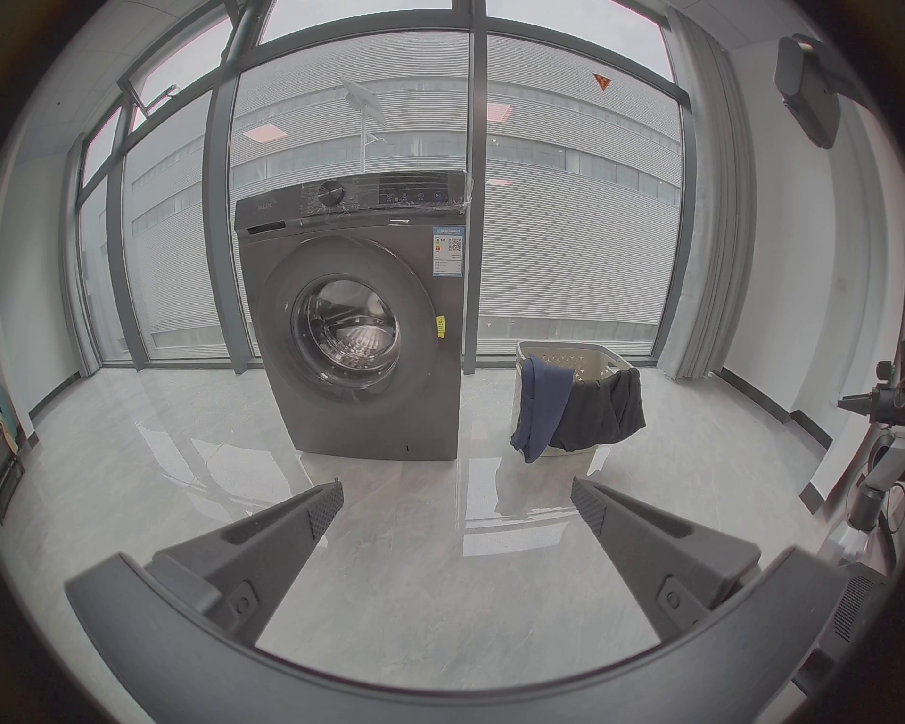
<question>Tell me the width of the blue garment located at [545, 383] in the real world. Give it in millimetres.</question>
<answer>around 120 mm</answer>
